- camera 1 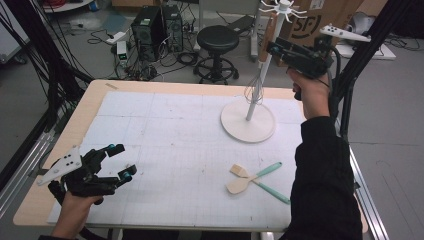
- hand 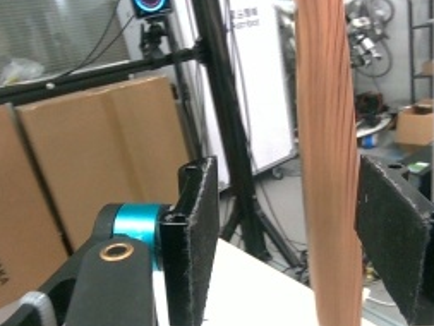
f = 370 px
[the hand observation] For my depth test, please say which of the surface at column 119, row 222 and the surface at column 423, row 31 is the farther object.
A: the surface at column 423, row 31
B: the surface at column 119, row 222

A

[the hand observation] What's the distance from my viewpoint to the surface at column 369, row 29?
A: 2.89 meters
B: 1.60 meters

A

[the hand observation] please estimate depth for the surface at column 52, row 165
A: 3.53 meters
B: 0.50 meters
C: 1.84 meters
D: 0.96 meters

C

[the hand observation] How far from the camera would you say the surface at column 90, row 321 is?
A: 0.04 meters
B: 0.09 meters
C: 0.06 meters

C

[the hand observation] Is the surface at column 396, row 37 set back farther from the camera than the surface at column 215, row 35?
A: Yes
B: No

A

